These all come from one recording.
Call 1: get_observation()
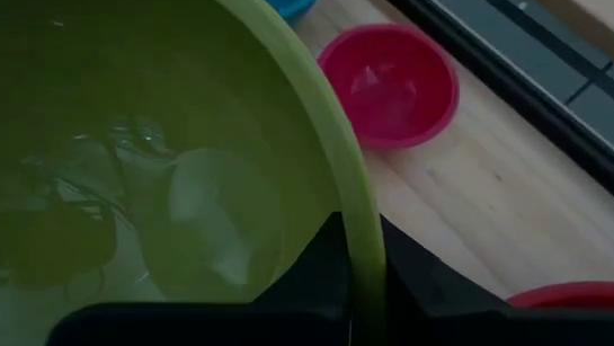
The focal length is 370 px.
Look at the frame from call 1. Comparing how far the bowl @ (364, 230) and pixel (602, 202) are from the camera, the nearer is the bowl @ (364, 230).
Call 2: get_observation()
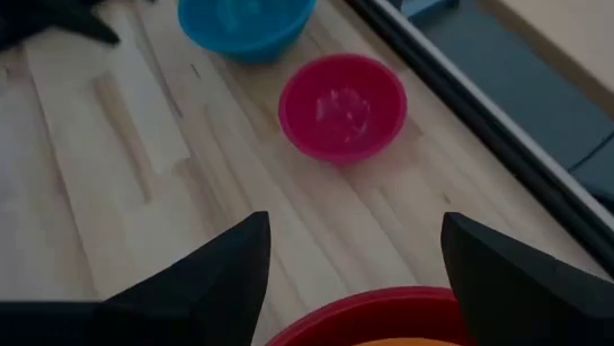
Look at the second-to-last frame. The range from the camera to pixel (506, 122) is 337 millimetres.
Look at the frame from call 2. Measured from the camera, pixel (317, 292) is 322 millimetres away.
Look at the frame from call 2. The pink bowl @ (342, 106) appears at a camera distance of 374 millimetres.
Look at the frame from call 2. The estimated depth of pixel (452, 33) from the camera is 1504 millimetres.
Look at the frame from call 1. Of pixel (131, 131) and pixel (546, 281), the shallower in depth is pixel (131, 131).
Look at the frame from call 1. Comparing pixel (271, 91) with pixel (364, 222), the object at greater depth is pixel (271, 91).
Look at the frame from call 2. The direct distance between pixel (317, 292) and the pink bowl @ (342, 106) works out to 181 millimetres.
